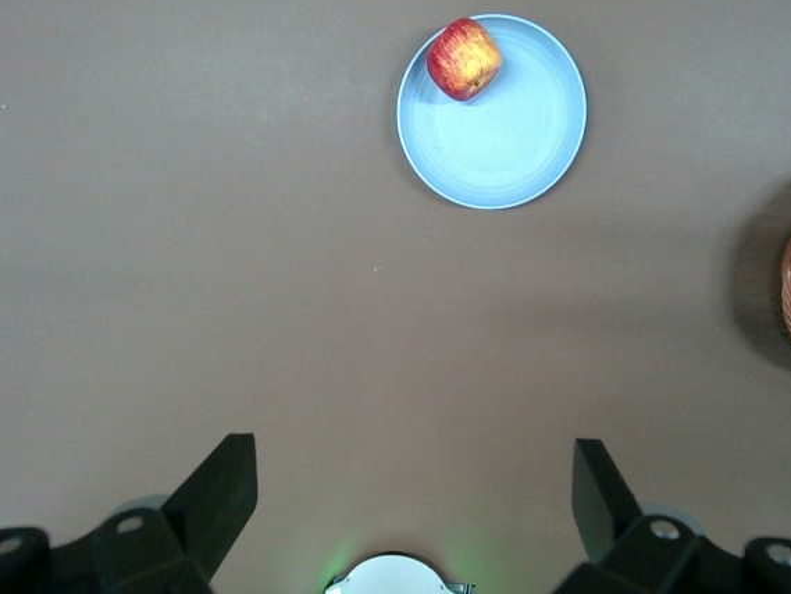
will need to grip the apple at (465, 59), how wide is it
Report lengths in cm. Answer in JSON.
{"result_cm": 7}
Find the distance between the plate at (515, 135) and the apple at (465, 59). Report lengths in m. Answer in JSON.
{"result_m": 0.11}
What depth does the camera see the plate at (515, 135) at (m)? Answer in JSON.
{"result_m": 0.59}
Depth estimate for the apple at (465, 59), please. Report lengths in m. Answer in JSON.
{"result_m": 0.51}
